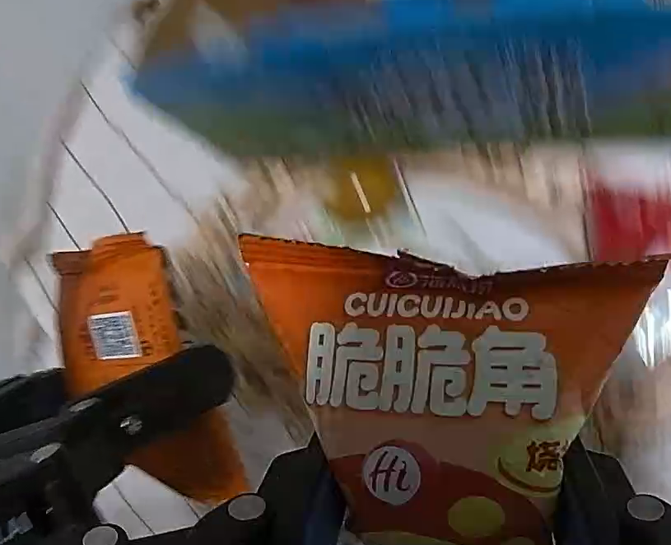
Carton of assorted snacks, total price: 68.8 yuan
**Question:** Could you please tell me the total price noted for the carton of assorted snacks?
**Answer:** 68.8 yuan

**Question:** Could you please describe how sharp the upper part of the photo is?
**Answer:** The upper part of the photo is heavily blurred, with streaks that suggest motion.

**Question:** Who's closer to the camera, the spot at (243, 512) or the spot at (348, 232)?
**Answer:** spot at (243, 512)

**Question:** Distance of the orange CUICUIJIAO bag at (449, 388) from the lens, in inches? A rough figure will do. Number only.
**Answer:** 3

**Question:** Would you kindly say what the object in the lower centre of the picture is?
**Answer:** It is an orange snack bag with white lettering reading CUICUIJIAO.

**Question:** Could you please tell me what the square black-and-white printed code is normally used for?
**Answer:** Scanning to get information

